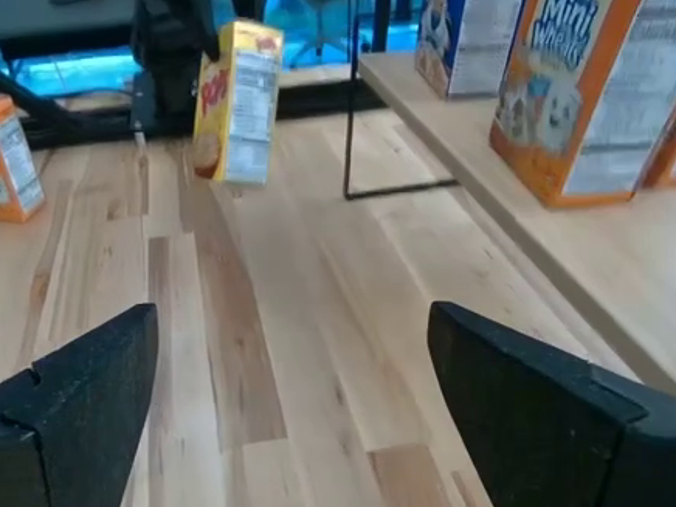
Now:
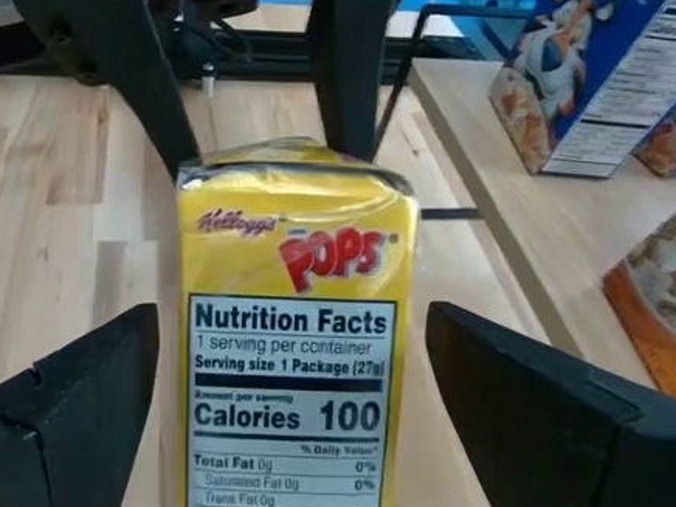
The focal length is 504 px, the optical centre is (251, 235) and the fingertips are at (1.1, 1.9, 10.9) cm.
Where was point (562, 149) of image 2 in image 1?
[454, 73]
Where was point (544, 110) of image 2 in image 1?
[439, 54]
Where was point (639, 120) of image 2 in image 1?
[495, 40]
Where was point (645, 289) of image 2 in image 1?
[505, 127]
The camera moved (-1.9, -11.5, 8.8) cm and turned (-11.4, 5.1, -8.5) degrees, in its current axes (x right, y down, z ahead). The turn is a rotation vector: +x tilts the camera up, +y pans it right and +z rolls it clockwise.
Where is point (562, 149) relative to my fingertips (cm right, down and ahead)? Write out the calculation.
In image 1: (454, 73)
Lens distortion: small
Corrected for the turn = (454, 73) rotated by (11.4, -5.1, 8.5) degrees = (448, -7)
Disparity in y = -7 − 149 = -156 px
Pixels from centre = -7 − 235 = -242 px
Depth = (focal length × move down − pixels from centre × move ahead) ÷ disparity = (504 × (-11.5) − (-242) × 8.8) ÷ (-156) = (-5796 − (-2129.6)) ÷ (-156) = -3666.4 ÷ (-156) = 23.5 cm
Right of the camera = (x − centre x) × depth ÷ focal length = (562 − 251) × 23.5 ÷ 504 = 14.5 cm
Down from the camera = (y − centre y) × depth ÷ focal length = (149 − 235) × 23.5 ÷ 504 = -4.0 cm
From the fingertips = (right, down, depth) − fingertips = (14.5, -4.0, 23.5) − (1.1, 1.9, 10.9) = (13.4, -5.9, 12.6) cm
Between the fingers? no
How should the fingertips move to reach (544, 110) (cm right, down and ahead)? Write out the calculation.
In image 1: (439, 54)
Lens distortion: small
Corrected for the turn = (439, 54) rotated by (11.4, -5.1, 8.5) degrees = (437, -31)
Disparity in y = -31 − 110 = -141 px
Pixels from centre = -31 − 235 = -266 px
Depth = (focal length × move down − pixels from centre × move ahead) ÷ disparity = (504 × (-11.5) − (-266) × 8.8) ÷ (-141) = (-5796 − (-2340.8)) ÷ (-141) = -3455.2 ÷ (-141) = 24.5 cm
Right of the camera ≈ 14.4 cm
Down from the camera ≈ -6.1 cm
From the fingertips = (right, down, depth) − fingertips = (14.4, -6.1, 24.5) − (1.1, 1.9, 10.9) = (13.3, -8.0, 13.6) cm
Between the fingers? no
